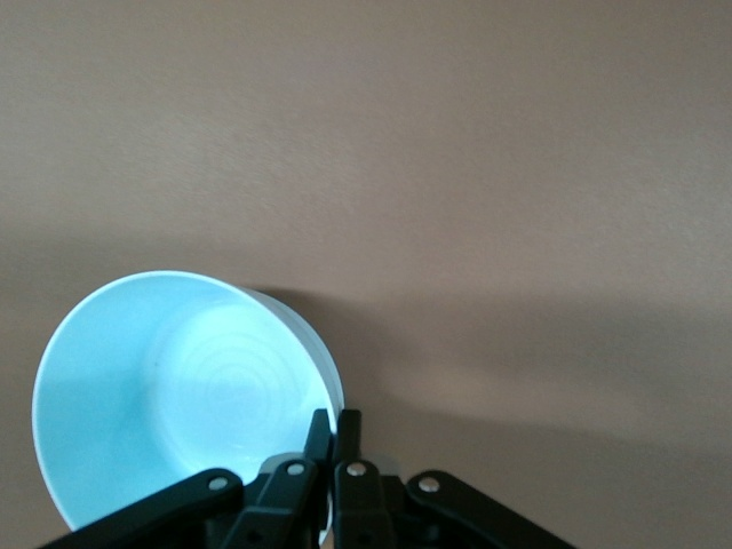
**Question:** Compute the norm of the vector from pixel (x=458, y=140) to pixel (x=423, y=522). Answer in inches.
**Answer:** 5.6

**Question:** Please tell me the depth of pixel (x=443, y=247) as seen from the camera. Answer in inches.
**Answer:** 7.4

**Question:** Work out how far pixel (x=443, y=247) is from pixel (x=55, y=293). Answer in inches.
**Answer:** 7.1

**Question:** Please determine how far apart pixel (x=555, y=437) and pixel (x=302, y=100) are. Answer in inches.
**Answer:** 7.2

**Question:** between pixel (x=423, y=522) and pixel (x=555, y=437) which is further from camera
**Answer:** pixel (x=555, y=437)

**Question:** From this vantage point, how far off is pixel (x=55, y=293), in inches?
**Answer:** 8.1

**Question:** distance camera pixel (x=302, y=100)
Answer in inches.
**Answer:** 7.4

